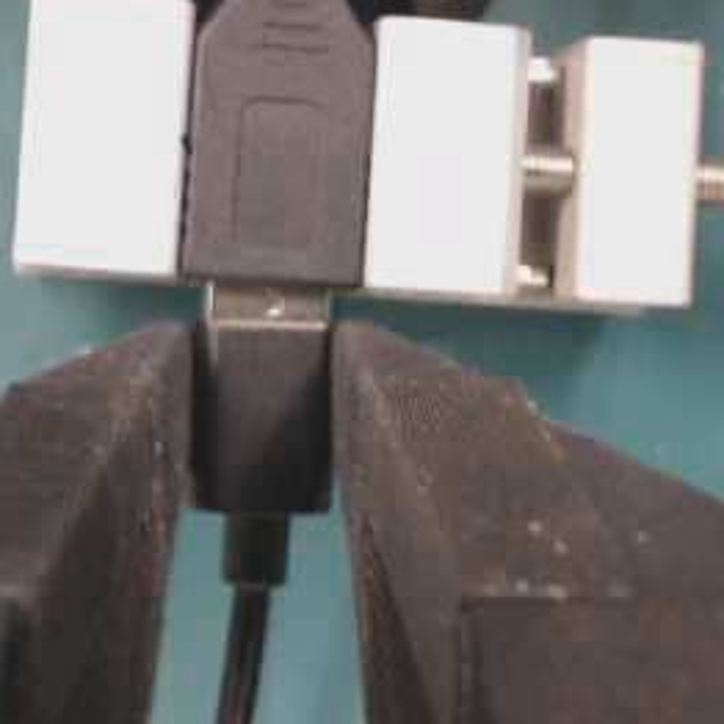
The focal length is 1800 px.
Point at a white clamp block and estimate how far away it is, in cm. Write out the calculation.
Location: (631, 95)
Edge pixels: (628, 308), (631, 40)
Apparent size = sqrt((631 - 628)^2 + (308 - 40)^2) = 268 px
Real size ≈ 2.4 cm
Distance = focal length * real size / apparent size = 1800 * 2.4 / 268 = 16.1 cm
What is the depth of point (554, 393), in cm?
18.7
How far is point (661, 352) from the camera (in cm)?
18.7
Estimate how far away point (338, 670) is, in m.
0.187
